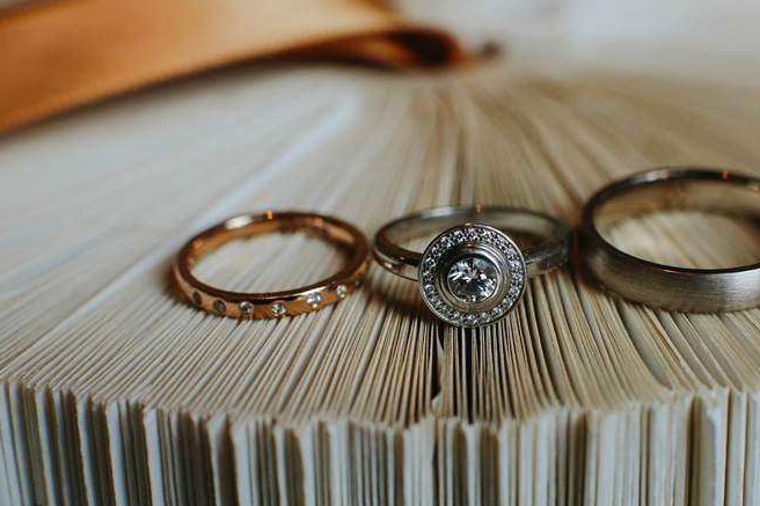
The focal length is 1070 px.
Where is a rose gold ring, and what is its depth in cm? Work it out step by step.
Pixel: (280, 298)
Opposite edges: (174, 277), (368, 254)
Size in the image = sqrt((368 - 174)^2 + (277 - 254)^2) = 195 px
Physical size: about 1.9 cm
Distance = focal length * physical size / size in the image = 1070 * 1.9 / 195 = 10.4 cm
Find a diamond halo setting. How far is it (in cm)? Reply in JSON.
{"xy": [472, 275], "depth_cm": 9.6}
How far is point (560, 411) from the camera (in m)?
0.088
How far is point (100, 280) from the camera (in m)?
0.109
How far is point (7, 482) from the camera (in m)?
0.099
